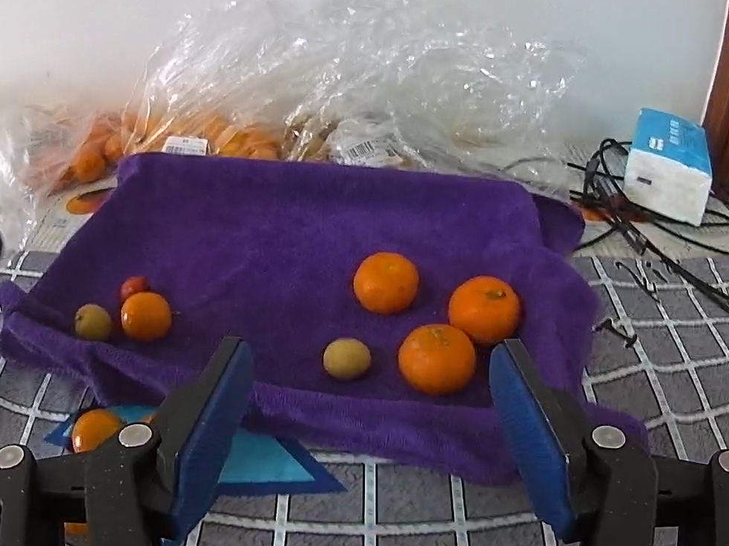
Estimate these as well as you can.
After trading the spots of the orange at pixel (385, 281) and the blue-and-white tissue pack, which way would the blue-and-white tissue pack have moved in the picture, left or right?
left
For someone being photographed and looking back at this camera, is the blue-and-white tissue pack on their left or right?
left
Sweeping your gaze down the frame from its upper edge, which would you notice first, the blue-and-white tissue pack or the orange at pixel (385, 281)?
the blue-and-white tissue pack
